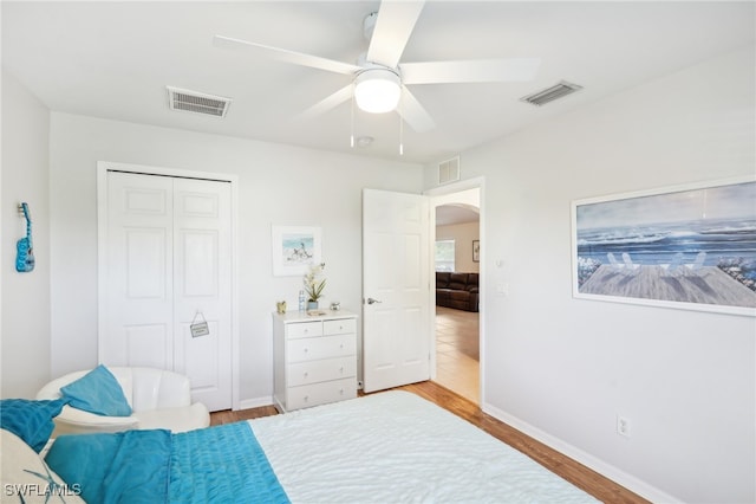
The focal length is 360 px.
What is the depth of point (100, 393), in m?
2.00
